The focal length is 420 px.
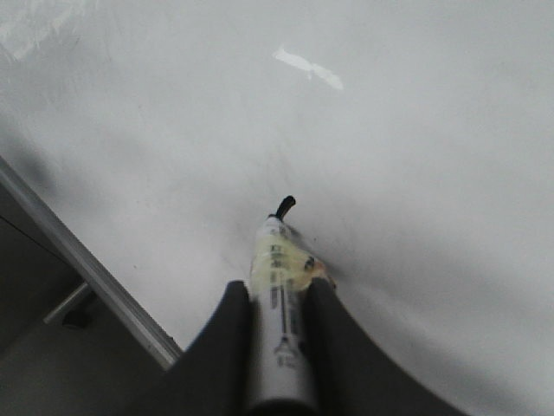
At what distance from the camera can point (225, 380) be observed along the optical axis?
6.9 centimetres

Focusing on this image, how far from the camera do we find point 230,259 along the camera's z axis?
221 mm

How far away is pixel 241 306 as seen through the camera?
0.097 metres

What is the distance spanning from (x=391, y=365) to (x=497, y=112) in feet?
0.327

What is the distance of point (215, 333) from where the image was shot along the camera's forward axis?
0.086m

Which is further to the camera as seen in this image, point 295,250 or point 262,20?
point 262,20

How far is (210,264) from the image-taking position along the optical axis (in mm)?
230

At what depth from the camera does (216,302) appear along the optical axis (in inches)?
9.14

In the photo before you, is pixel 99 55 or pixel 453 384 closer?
pixel 453 384

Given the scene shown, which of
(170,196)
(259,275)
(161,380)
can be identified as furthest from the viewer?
(170,196)

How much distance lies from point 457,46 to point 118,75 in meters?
0.189

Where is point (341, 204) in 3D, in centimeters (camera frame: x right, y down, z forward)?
(2.6, 0.3, 17.9)

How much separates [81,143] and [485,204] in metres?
0.248

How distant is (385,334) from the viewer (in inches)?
7.00

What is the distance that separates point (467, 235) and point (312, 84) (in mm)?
84

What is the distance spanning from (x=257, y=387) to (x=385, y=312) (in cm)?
11.0

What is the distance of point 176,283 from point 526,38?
0.206 m

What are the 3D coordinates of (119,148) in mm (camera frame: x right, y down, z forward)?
(-99, -31, 260)

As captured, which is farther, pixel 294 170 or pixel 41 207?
pixel 41 207

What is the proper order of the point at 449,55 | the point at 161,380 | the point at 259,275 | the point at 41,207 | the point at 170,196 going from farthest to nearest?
the point at 41,207
the point at 170,196
the point at 449,55
the point at 259,275
the point at 161,380

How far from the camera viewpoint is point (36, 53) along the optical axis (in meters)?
0.301

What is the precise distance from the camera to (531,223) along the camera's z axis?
139 millimetres

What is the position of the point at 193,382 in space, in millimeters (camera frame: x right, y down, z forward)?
(-14, 30, 69)
